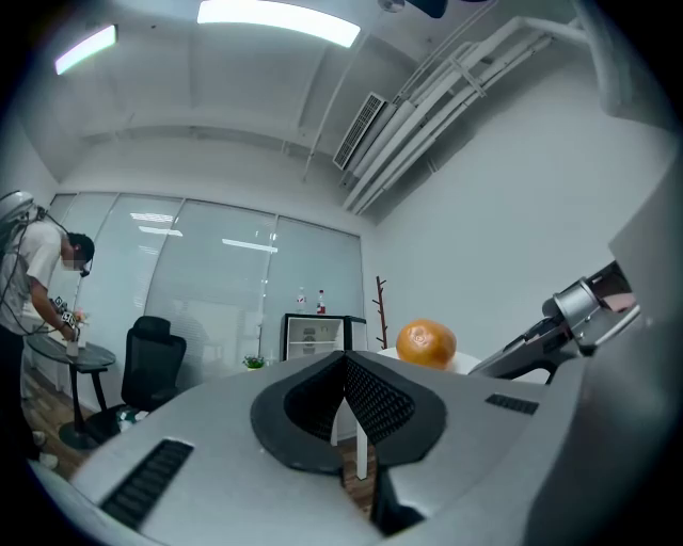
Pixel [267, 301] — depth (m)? ~1.38 m.
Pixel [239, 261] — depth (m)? ~1.37 m.
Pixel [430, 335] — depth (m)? ~0.16 m.
